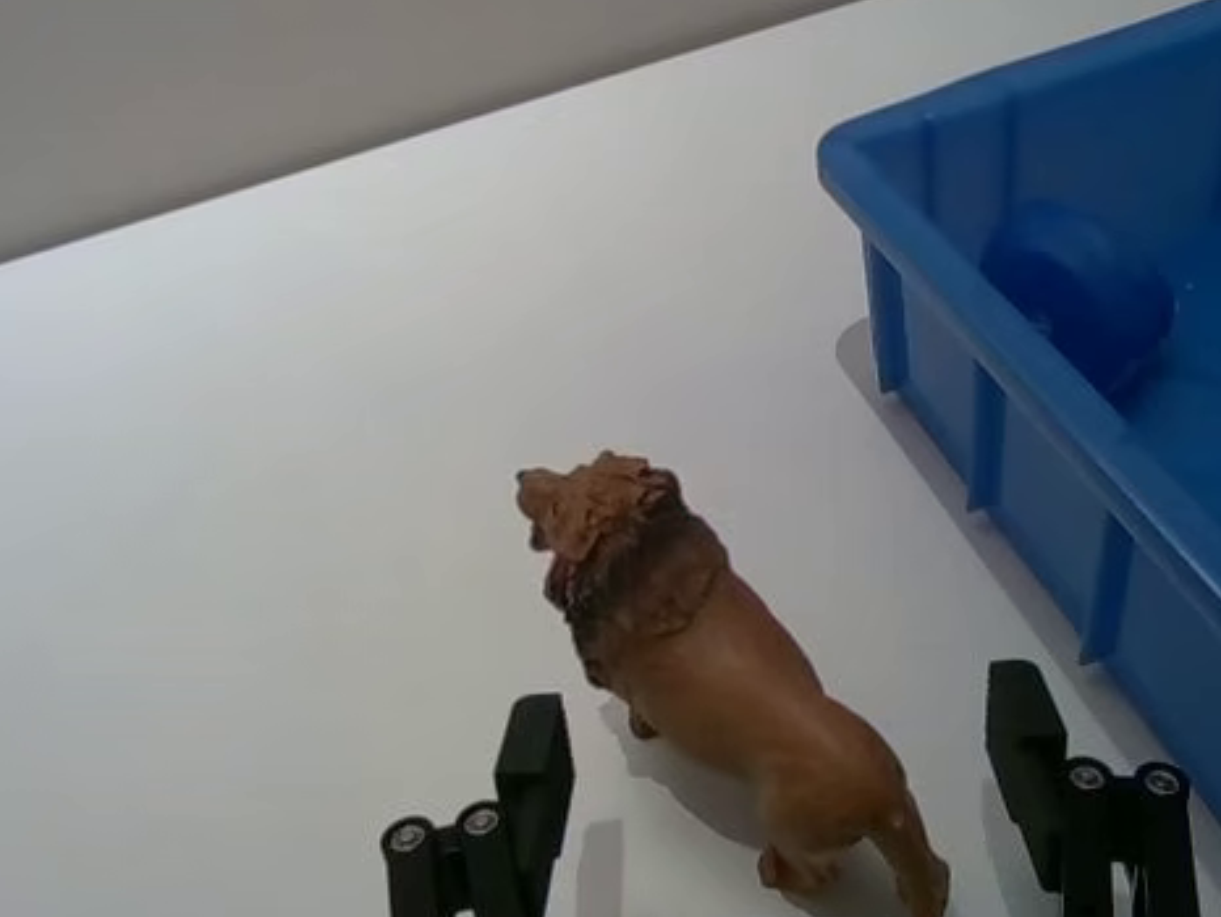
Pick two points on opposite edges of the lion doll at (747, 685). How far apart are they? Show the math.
Actual size ≈ 2.5 cm
Edges: (672, 746), (797, 646)
Apparent size = √((797 - 672)² + (746 - 646)²) = 160 px
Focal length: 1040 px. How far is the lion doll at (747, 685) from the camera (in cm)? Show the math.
Depth = focal length · actual size / apparent size = 1040 · 2.5 / 160 = 16.2 cm
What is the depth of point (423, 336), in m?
0.32
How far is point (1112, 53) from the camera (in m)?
0.25
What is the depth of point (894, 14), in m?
0.44
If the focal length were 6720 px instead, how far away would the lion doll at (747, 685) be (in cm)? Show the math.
Depth = focal length · actual size / apparent size = 6720 · 2.5 / 160 = 105.0 cm
